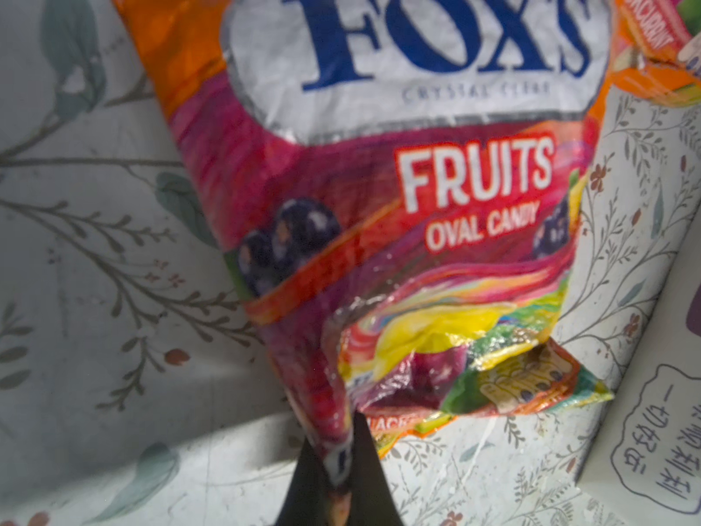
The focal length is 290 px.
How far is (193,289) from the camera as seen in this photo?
8.3cm

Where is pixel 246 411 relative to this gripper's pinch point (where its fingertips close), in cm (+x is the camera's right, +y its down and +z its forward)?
(-2.9, -0.5, 0.3)

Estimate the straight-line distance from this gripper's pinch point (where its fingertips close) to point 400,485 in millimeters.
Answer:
66

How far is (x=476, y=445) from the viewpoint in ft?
0.505

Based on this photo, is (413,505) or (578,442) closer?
(413,505)

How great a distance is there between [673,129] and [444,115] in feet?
0.670

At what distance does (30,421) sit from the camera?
7.2 cm

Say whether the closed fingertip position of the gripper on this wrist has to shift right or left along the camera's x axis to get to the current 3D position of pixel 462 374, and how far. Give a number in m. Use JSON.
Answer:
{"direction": "right", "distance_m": 0.042}

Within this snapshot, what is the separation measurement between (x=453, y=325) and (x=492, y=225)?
29 millimetres

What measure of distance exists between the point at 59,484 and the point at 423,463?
0.438 feet

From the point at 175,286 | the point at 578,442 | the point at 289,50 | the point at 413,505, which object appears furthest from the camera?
the point at 578,442

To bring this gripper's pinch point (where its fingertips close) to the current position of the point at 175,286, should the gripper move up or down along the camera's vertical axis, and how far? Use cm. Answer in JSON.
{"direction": "up", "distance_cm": 4.5}

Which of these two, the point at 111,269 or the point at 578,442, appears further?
the point at 578,442

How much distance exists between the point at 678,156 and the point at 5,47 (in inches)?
11.63

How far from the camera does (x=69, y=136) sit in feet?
0.214

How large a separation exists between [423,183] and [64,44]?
0.084 m

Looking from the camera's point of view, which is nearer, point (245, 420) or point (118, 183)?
point (118, 183)

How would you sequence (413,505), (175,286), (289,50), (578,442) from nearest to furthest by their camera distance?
(289,50), (175,286), (413,505), (578,442)

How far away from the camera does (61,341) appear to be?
72 mm

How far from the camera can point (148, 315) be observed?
0.259ft

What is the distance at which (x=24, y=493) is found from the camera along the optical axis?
0.074m

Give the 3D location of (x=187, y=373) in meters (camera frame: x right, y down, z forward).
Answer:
(-0.049, 0.031, 0.086)

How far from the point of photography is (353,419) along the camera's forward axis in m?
0.090

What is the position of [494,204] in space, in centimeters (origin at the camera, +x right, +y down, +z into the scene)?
(3.4, -1.3, 7.1)

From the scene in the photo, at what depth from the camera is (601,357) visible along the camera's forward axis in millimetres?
192

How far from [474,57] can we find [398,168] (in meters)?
0.027

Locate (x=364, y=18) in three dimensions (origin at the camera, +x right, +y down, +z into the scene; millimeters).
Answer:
(3, -45, 58)
